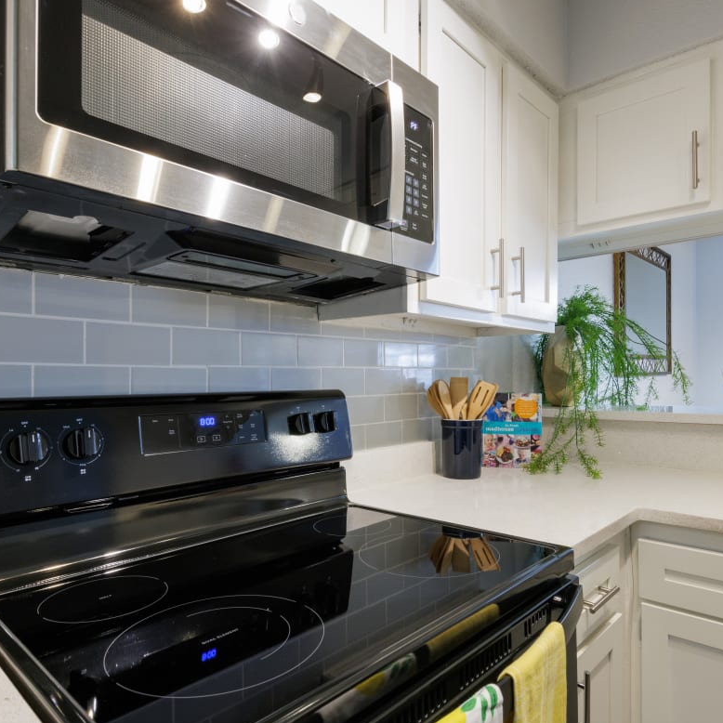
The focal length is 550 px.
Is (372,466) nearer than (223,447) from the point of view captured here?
No

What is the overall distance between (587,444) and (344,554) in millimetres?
1354

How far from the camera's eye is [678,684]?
1.22 metres

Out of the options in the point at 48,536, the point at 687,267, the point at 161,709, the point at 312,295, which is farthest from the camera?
the point at 687,267

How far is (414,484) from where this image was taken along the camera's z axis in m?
1.55

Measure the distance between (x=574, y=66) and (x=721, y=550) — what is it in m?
1.64

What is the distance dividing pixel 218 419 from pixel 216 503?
0.52 ft

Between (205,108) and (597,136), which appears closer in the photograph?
(205,108)

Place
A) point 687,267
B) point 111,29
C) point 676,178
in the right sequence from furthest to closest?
point 687,267, point 676,178, point 111,29

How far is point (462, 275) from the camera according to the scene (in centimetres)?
144

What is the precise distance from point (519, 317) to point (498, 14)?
84 cm

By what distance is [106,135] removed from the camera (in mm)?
675

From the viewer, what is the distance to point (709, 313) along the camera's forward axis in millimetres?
4075

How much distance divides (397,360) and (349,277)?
21.4 inches

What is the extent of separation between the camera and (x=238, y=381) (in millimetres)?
1241

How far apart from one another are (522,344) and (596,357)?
36 centimetres

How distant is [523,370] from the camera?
2.23 m

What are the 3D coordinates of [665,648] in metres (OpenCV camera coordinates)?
(0.71, 0.67, 1.24)

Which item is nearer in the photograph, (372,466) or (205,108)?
(205,108)

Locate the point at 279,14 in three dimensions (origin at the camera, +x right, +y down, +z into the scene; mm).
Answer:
(-122, -518, 857)

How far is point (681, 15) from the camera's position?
1738 mm

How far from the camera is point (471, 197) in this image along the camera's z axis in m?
1.48

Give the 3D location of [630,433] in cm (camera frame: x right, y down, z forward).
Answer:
(95, 26, 191)
